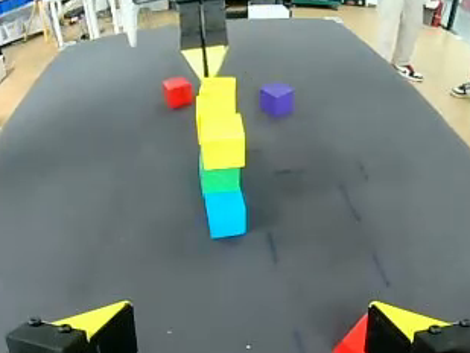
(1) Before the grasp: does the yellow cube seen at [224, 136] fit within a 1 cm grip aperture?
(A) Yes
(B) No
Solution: B
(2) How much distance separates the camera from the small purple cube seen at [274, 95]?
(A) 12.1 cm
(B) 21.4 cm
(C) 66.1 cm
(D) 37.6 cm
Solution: D
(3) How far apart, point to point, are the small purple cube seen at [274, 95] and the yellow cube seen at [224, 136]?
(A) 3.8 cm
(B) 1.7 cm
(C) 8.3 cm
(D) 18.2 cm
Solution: D
